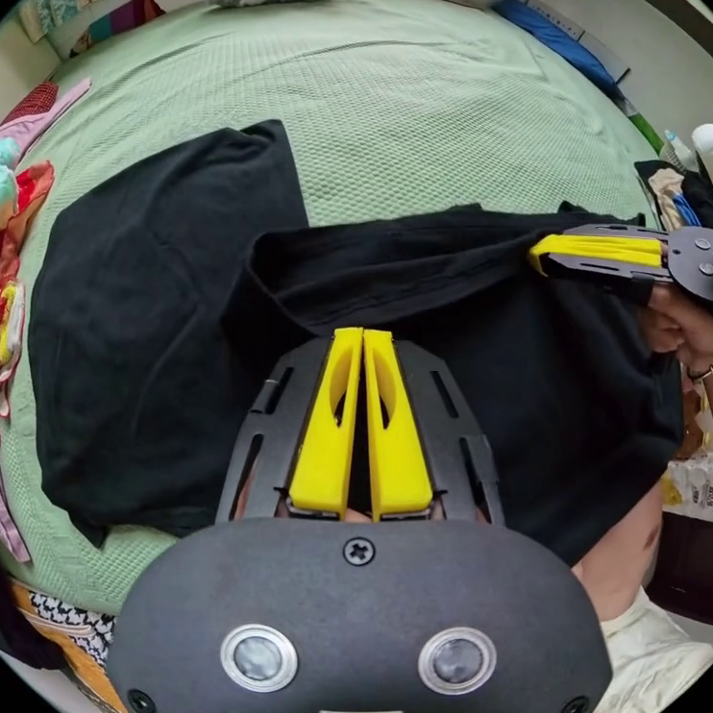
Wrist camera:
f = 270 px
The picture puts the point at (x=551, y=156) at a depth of 12 inches.
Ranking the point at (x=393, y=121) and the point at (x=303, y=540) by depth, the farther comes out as the point at (x=393, y=121).
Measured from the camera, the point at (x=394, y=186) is 10 inches away.
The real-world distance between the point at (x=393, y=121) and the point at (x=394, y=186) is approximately 5 inches.
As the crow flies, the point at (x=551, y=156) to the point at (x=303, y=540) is 22 inches.
